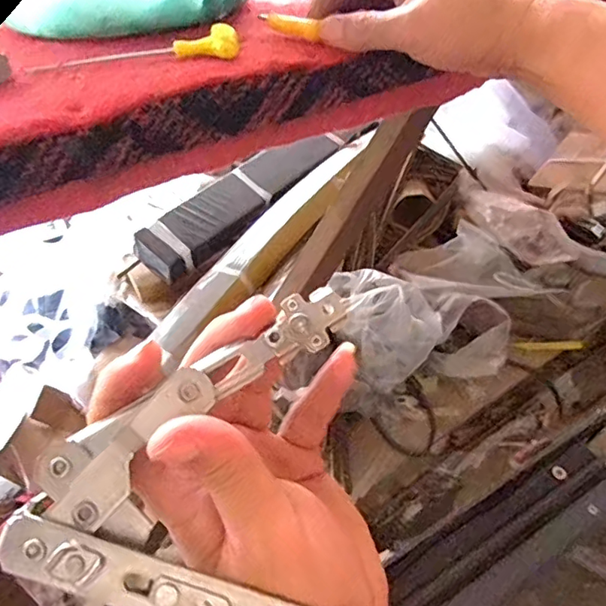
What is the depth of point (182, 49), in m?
0.362
